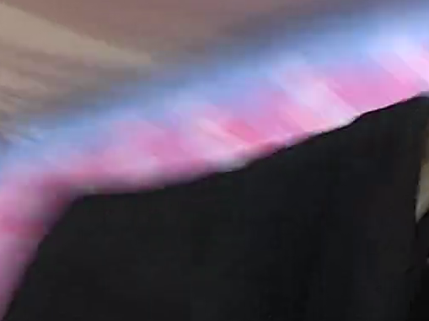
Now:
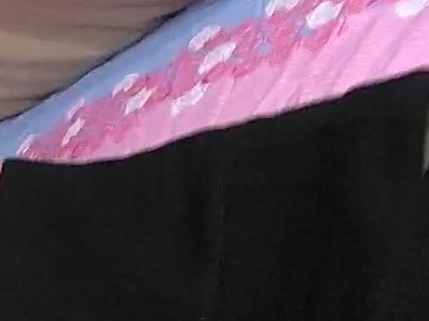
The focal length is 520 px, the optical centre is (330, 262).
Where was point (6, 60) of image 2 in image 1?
[56, 55]
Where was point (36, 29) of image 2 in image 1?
[96, 28]
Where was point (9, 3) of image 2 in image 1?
out of view
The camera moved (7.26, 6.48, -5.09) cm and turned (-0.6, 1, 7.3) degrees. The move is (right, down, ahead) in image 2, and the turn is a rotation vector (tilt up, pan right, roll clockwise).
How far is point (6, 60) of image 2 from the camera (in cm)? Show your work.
Same point in image 1: (56, 55)
Lens distortion: too large to triangulate
Depth ≈ 55.2 cm
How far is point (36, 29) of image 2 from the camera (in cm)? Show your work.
Same point in image 1: (96, 28)
Lens distortion: too large to triangulate
Depth ≈ 51.7 cm
